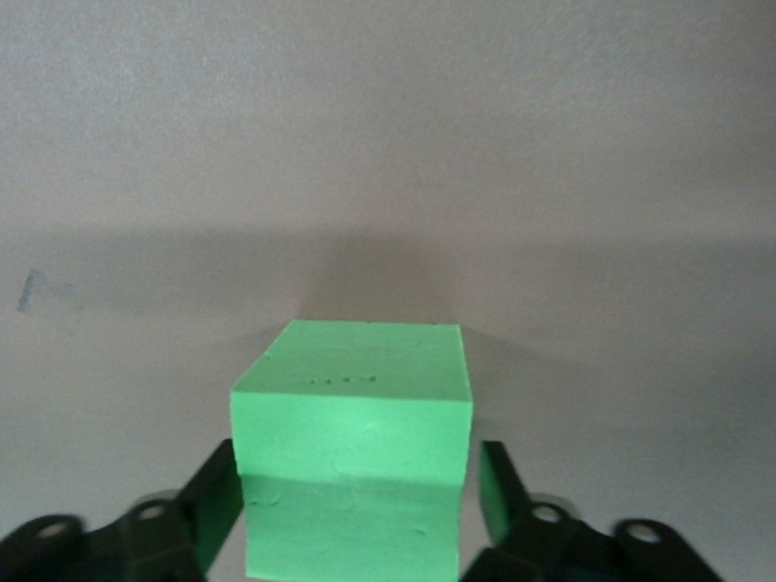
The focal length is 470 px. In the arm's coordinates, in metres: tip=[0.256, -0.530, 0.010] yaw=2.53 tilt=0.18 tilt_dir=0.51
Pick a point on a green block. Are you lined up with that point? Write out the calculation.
Green block: at (353, 414)
Going straight down, the gripper lands at: (362, 473)
Gap right in the image ≈ 0.004 m
Gap up in the image ≈ 0.044 m
Image right, in the arm's axes = (cos(yaw), sin(yaw)) = (cos(2.53), sin(2.53)) = (-0.819, 0.574)
Image up, in the arm's axes = (-sin(yaw), cos(yaw)) = (-0.574, -0.819)
Move = gap right × image right + gap up × image up = 0.004 × (-0.819, 0.574) + 0.044 × (-0.574, -0.819) = (-0.029, -0.034) m
Goal = tip + move = (0.256, -0.530) + (-0.029, -0.034) = (0.227, -0.564) m
Distance to move = √((-0.029)² + (-0.034)²) = 0.045 m
Lined up (within 0.02 m)? 0.045 ≥ 0.02, so no
